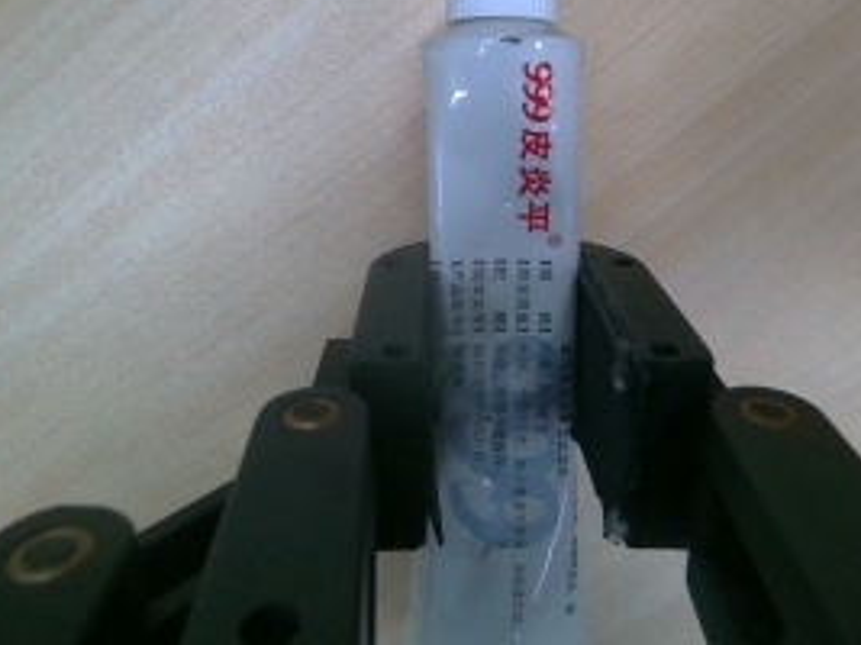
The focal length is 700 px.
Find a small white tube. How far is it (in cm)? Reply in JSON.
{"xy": [504, 62], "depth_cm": 8.7}
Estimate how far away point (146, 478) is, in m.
0.122
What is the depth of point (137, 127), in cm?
11.7
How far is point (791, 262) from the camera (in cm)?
12.9
